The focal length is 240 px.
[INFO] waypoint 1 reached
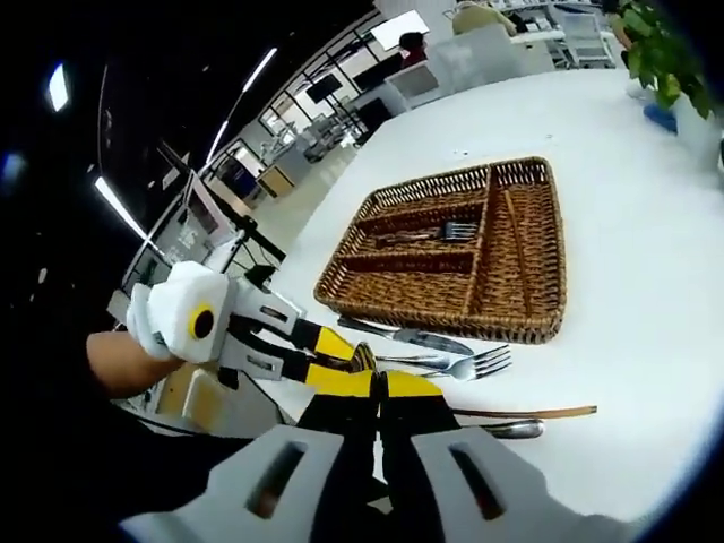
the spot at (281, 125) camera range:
532.4 centimeters.
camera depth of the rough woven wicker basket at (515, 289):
23.9 centimeters.
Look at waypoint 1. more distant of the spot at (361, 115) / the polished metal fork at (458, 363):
The spot at (361, 115).
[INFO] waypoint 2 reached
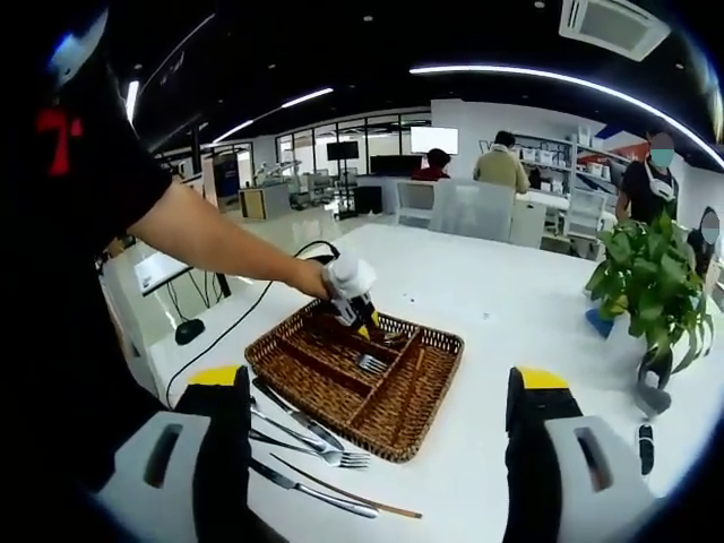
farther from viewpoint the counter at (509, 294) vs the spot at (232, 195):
The spot at (232, 195).
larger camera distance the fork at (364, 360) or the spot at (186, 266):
The spot at (186, 266).
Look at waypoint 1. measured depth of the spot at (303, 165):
499.8 centimeters.
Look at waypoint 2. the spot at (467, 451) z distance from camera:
24.7 centimeters.
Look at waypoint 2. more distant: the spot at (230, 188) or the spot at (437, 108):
The spot at (230, 188).
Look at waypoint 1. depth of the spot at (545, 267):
22.6 centimeters.
